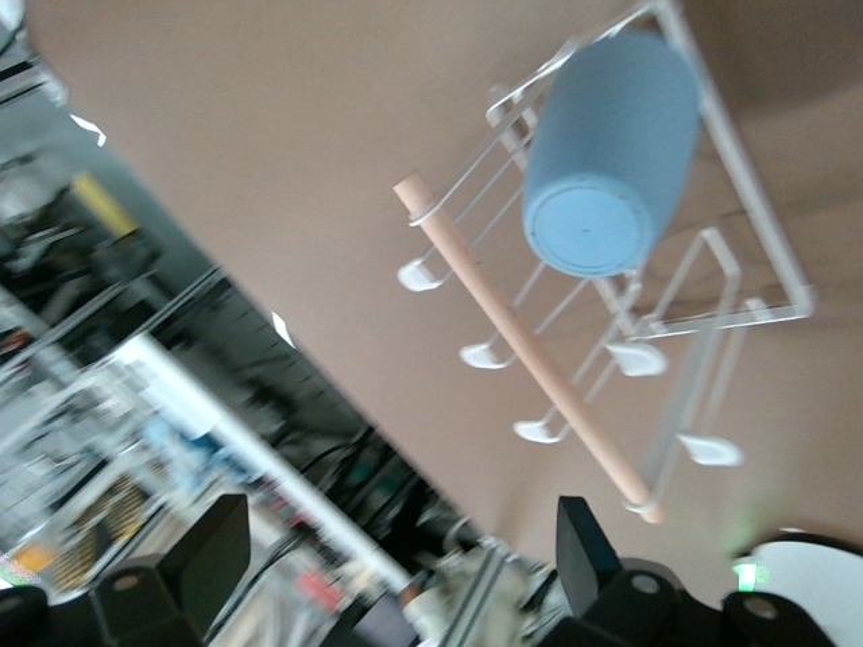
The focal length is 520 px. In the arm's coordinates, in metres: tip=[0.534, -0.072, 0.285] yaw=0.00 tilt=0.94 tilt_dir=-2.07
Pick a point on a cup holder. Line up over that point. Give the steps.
Cup holder: at (700, 290)
Where the gripper would land: (670, 119)
Offset right in the picture ≈ 0.061 m
Offset up in the picture ≈ -0.121 m
Picture right, in the arm's axes = (cos(yaw), sin(yaw)) = (cos(0.00), sin(0.00)) = (1.000, 0.000)
Picture up, in the arm's axes = (-sin(yaw), cos(yaw)) = (0.000, 1.000)
Move = offset right * picture right + offset up * picture up = 0.061 * (1.000, 0.000) + (-0.121) * (0.000, 1.000) = (0.061, -0.121) m
Goal = tip + move = (0.534, -0.072) + (0.061, -0.121) = (0.595, -0.193) m
Length of the move = sqrt(0.061^2 + (-0.121)^2) = 0.136 m
Lined up already (within 0.02 m)? 0.136 >= 0.02, so no
